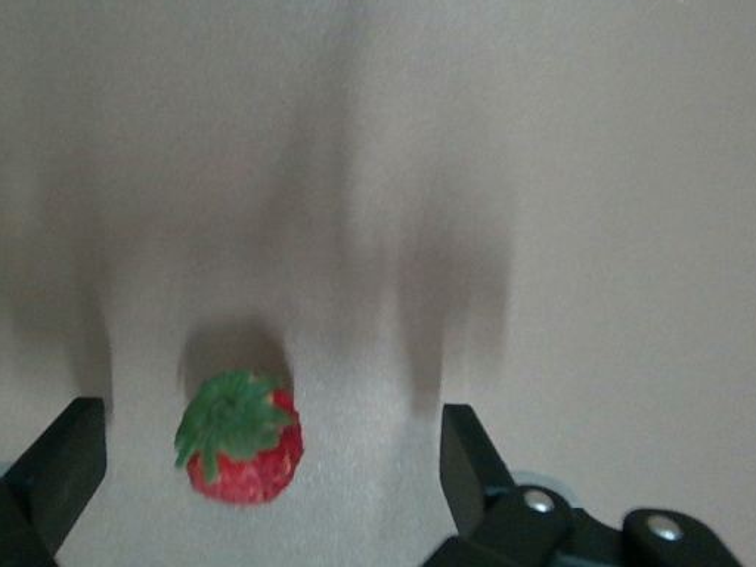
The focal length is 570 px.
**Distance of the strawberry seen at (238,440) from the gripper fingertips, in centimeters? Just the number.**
3.3

